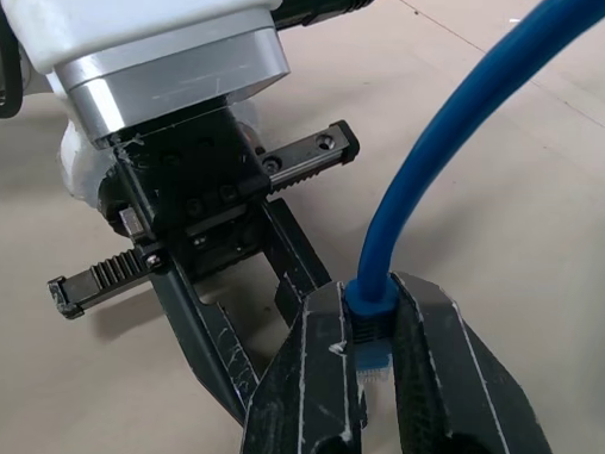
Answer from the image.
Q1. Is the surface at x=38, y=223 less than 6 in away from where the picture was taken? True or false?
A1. False

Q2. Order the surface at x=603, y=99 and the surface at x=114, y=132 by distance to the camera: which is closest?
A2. The surface at x=114, y=132

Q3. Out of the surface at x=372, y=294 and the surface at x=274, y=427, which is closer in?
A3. The surface at x=274, y=427

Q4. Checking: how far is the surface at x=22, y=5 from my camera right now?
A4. 3 in

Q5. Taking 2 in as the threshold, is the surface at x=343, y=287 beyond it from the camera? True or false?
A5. True

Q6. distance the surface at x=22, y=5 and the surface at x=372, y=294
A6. 3 in

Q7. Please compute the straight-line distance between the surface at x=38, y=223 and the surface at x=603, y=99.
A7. 11 in

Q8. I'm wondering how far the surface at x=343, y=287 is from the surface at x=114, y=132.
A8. 2 in

